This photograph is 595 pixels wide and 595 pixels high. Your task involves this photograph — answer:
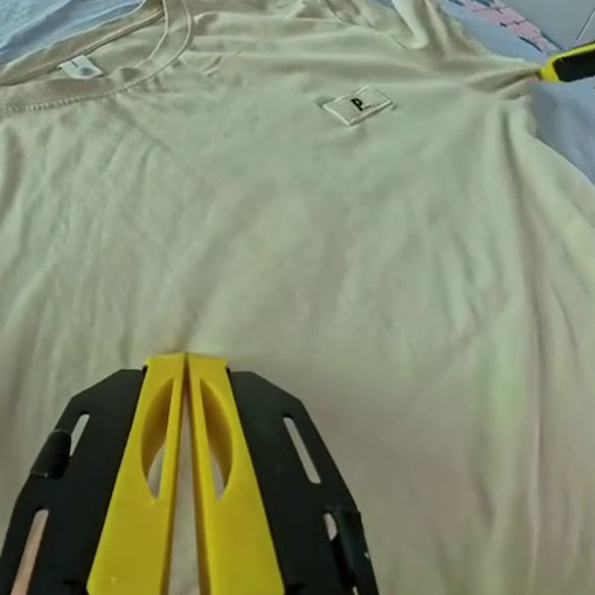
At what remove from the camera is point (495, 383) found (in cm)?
25.6

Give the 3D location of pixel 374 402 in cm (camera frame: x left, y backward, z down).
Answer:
(-4.8, -23.0, 6.1)

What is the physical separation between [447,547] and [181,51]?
18.69 inches

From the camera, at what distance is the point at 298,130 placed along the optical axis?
322 mm

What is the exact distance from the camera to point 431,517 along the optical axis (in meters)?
0.206

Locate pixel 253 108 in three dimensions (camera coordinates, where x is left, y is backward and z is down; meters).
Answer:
(0.030, -0.325, -0.167)

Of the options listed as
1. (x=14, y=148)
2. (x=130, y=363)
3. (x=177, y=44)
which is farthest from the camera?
(x=177, y=44)

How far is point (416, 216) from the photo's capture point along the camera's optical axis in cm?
30.5

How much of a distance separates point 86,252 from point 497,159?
396 millimetres

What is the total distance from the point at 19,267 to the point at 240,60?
29.5 cm

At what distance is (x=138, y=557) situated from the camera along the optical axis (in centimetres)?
5.4

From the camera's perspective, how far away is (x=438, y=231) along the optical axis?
304 millimetres

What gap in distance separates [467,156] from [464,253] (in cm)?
12.7

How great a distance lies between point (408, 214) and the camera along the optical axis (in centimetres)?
30.5

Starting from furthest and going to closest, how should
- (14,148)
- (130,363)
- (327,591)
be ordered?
(14,148), (130,363), (327,591)

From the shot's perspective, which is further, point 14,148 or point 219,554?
point 14,148

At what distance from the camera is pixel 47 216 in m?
0.234

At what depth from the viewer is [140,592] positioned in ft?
0.157

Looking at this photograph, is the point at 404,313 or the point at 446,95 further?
the point at 446,95

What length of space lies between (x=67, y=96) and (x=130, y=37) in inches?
4.97

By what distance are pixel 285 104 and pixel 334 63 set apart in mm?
110

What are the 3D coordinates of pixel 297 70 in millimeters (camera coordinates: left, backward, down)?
(-12, -369, -231)

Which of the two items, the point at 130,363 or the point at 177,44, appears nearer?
the point at 130,363
